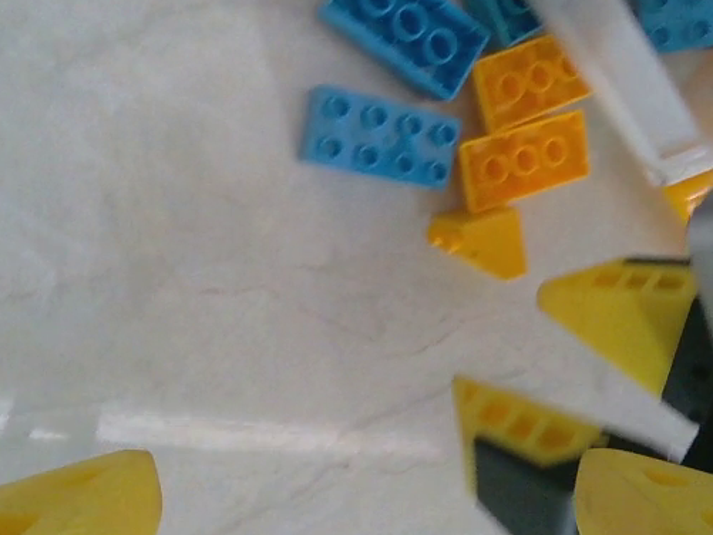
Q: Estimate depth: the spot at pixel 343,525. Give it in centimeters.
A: 28.8 centimeters
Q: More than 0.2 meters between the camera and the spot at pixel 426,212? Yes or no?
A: Yes
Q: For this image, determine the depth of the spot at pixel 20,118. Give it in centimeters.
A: 20.7 centimeters
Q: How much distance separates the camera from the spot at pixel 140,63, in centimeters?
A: 21.5 centimeters
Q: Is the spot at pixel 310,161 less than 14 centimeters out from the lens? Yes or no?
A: No
